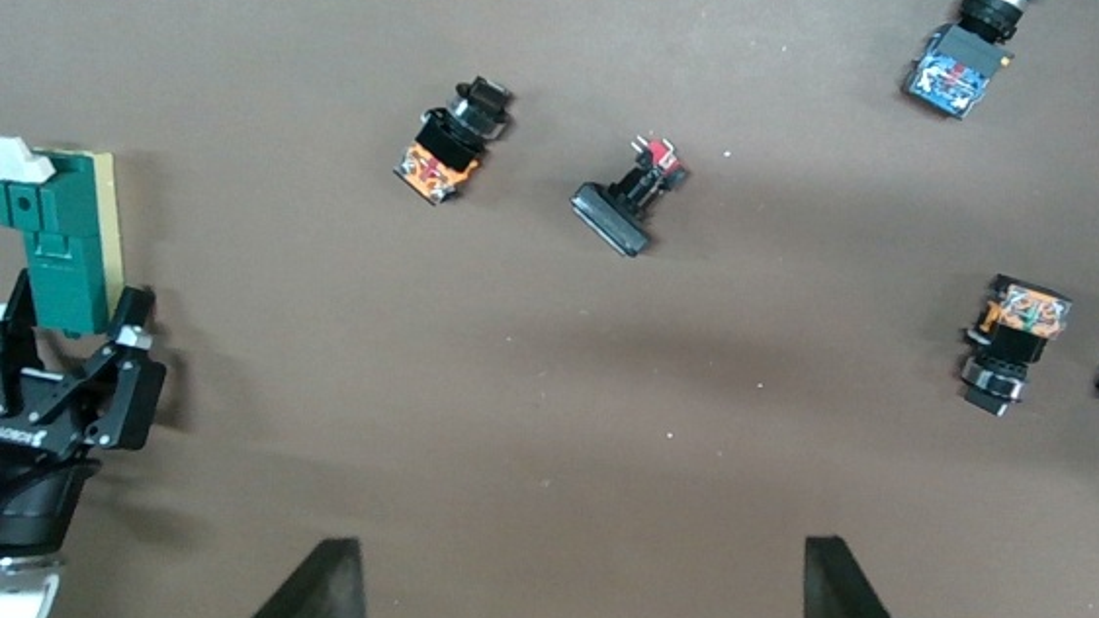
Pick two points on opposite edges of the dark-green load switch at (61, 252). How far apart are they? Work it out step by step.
Real size ≈ 12.2 cm
Edge pixels: (53, 151), (69, 334)
Size in the image = √((69 - 53)² + (334 - 151)²) = 184 px
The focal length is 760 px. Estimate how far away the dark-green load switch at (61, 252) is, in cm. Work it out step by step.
Distance from the camera = focal length · real size / size in the image = 760 · 12.2 / 184 = 50.4 cm
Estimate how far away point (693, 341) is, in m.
0.476
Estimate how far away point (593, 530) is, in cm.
52.1
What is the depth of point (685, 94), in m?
0.439
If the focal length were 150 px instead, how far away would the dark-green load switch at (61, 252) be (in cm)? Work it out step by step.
Distance from the camera = focal length · real size / size in the image = 150 · 12.2 / 184 = 9.9 cm
